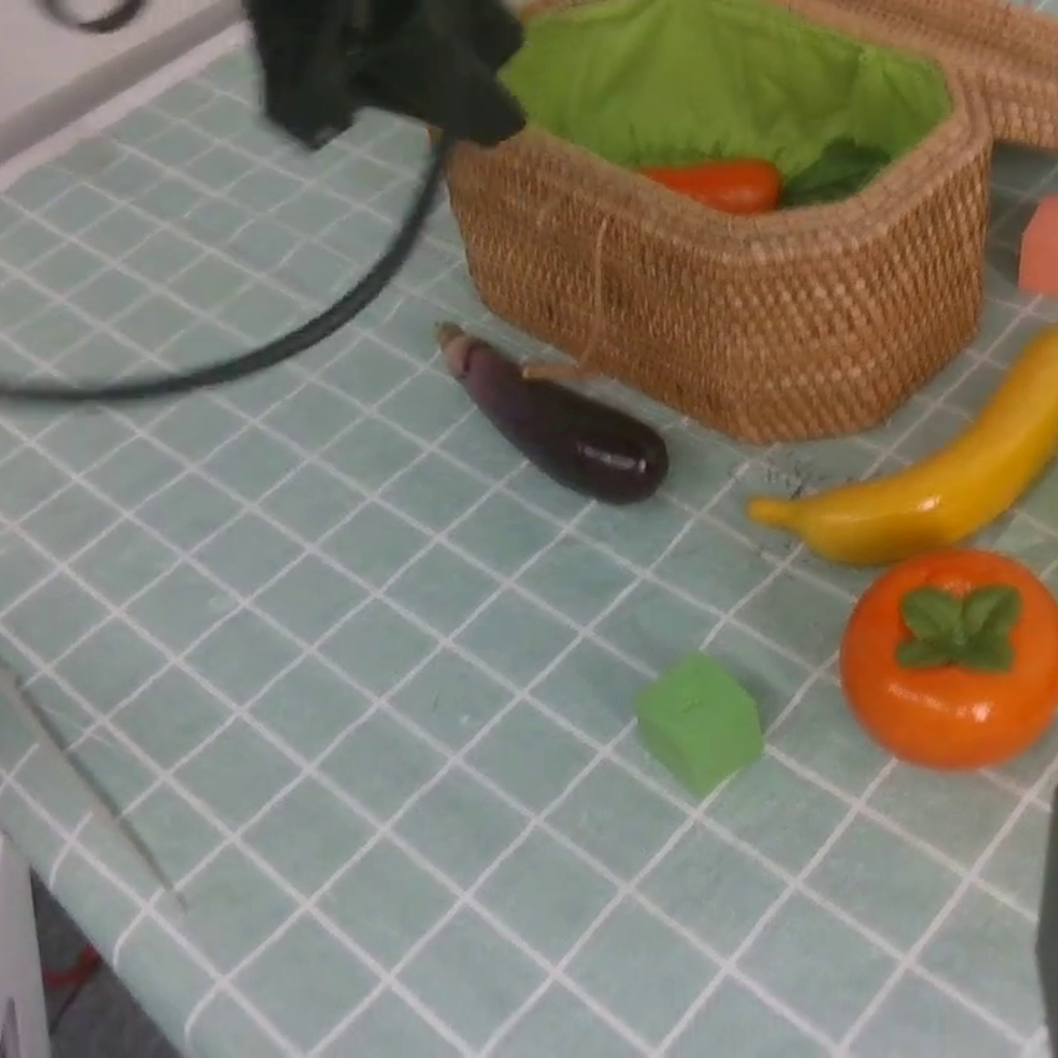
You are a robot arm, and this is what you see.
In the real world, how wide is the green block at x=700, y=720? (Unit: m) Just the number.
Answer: 0.046
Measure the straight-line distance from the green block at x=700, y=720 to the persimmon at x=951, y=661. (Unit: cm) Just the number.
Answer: 9.6
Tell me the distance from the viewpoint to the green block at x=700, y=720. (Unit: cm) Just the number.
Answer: 50.3
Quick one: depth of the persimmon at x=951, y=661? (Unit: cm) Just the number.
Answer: 47.3
